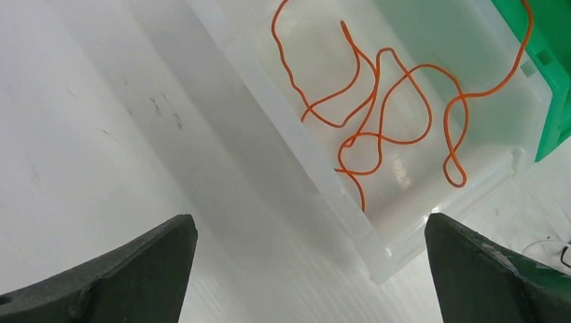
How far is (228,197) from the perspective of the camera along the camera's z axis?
25.1 cm

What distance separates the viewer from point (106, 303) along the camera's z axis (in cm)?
8.7

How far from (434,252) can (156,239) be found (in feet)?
0.30

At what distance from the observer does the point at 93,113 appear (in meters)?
0.25

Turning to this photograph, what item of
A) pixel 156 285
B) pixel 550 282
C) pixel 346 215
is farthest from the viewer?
pixel 346 215

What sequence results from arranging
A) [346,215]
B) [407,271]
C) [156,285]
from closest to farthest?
[156,285] < [346,215] < [407,271]

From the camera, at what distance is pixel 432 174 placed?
25.7cm

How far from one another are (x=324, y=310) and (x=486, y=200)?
0.428 feet

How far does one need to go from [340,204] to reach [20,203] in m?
0.19

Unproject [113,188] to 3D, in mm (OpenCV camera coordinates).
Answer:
(-103, 16, 248)

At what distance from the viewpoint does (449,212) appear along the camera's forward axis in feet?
0.72

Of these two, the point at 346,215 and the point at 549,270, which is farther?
the point at 346,215

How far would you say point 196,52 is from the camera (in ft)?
0.84

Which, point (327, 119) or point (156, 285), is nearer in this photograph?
point (156, 285)

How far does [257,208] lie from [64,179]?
115 millimetres

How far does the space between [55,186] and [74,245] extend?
37mm

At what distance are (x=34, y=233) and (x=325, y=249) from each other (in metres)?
0.17

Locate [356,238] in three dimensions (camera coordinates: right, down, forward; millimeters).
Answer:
(33, 35, 183)

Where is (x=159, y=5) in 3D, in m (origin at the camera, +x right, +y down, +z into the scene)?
(-0.078, -0.097, 0.258)

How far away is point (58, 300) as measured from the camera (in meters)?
0.08

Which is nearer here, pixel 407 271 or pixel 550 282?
pixel 550 282

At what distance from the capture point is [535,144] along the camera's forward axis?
216mm

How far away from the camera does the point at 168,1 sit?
10.18 inches
